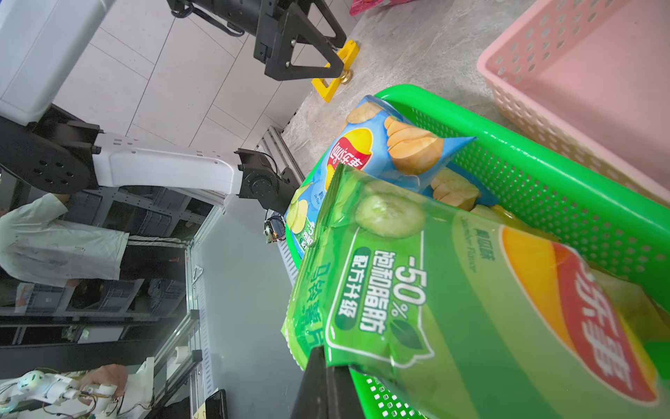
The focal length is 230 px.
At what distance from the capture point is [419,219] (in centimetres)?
11.0

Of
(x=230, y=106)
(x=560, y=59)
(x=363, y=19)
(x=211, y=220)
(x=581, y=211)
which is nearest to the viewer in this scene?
(x=581, y=211)

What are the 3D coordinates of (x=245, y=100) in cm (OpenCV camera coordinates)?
(-22.4, -31.2, 65.7)

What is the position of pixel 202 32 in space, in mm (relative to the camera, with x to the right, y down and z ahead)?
(-281, -399, 535)

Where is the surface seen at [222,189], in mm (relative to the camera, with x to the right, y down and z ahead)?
(-186, -50, 421)

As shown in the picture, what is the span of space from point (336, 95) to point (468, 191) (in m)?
0.42

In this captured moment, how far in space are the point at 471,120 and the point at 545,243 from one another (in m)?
0.16

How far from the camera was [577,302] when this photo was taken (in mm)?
93

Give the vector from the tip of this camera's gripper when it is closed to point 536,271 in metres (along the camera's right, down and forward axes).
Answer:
(0.089, -0.030, 0.004)

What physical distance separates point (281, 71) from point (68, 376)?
2.880 feet

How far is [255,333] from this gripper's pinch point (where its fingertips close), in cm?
48.0

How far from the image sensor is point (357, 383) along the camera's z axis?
6.9 centimetres

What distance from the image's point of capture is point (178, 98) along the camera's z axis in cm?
60.2

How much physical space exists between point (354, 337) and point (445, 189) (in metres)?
0.23

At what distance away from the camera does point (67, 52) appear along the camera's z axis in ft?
0.81

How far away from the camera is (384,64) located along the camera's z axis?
18.92 inches

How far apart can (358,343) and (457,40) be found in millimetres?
481

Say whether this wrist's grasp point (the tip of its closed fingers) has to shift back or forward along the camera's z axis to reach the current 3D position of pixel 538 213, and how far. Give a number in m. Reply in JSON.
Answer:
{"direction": "forward", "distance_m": 0.119}

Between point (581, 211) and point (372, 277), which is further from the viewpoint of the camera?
point (581, 211)

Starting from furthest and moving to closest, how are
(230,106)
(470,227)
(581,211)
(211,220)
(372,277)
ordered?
(211,220) > (230,106) > (581,211) > (470,227) > (372,277)

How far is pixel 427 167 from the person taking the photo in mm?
206

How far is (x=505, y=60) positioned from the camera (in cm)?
26.3

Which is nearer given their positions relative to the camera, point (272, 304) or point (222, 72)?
point (272, 304)

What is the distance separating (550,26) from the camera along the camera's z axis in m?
0.25

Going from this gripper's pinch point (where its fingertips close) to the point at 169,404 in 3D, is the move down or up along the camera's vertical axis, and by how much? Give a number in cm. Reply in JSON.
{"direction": "down", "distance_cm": 46.1}

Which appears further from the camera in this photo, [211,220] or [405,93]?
[211,220]

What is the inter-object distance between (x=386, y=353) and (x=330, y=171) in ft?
0.67
